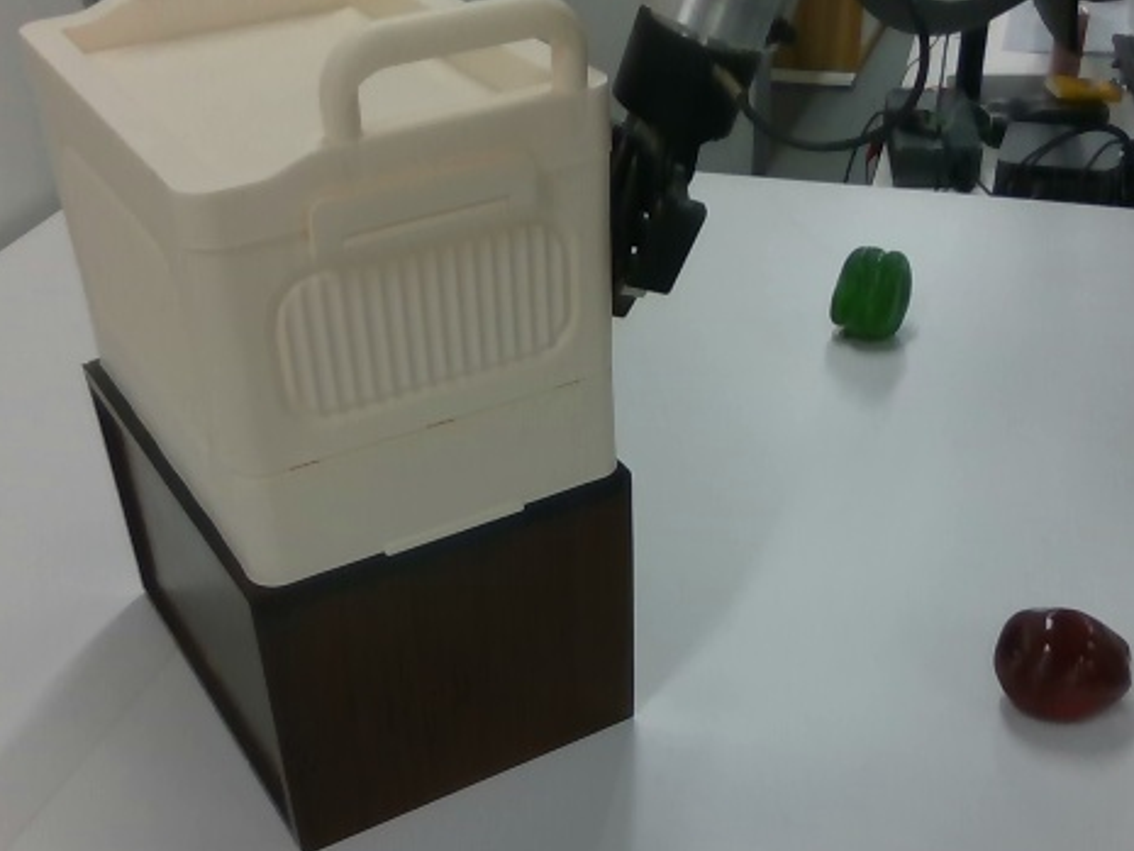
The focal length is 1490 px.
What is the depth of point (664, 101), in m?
0.831
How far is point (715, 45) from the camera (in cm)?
81.7
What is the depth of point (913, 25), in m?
0.728
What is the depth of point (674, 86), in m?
0.825
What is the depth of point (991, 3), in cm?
71.0
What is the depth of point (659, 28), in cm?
85.1
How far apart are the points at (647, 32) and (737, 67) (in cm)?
5.4
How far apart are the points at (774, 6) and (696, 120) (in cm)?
7.3
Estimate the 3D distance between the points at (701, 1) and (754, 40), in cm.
3.7
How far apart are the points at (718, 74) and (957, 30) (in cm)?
14.8
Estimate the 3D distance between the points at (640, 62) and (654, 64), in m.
0.010
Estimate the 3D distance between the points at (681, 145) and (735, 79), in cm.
4.6
